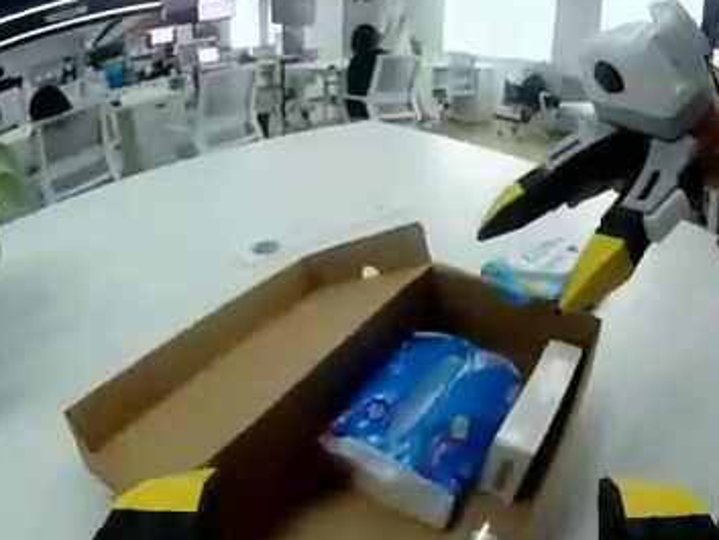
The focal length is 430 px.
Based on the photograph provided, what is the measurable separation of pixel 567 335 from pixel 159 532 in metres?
0.316

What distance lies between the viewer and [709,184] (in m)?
0.219

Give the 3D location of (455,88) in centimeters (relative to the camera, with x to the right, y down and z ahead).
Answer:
(104.3, -207.9, 453.3)

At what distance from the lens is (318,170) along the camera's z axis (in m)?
0.886

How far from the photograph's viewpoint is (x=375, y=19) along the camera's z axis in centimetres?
287.6

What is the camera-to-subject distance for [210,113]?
7.932 feet

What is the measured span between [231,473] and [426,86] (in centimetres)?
437.8

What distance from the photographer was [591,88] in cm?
22.8

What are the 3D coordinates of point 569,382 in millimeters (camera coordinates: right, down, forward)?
(150, 79, 276)

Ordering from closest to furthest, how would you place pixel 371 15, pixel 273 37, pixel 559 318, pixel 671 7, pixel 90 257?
pixel 671 7, pixel 559 318, pixel 90 257, pixel 371 15, pixel 273 37

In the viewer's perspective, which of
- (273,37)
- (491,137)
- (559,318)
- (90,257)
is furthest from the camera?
(491,137)

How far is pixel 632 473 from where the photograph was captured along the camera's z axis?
26.0cm

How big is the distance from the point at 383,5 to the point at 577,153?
3210mm

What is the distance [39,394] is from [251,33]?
5.221 m

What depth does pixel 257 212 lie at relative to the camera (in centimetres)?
69.5

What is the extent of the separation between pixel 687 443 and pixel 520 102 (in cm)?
483.7

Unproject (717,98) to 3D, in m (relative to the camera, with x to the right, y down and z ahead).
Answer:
(0.226, -0.118, 0.191)

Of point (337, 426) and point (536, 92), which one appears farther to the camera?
point (536, 92)

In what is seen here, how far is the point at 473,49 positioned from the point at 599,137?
561.1 cm

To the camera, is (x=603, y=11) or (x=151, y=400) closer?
(x=151, y=400)

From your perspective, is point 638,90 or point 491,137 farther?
point 491,137

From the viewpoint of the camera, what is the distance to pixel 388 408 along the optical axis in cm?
27.0

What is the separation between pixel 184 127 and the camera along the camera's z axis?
265.1 cm
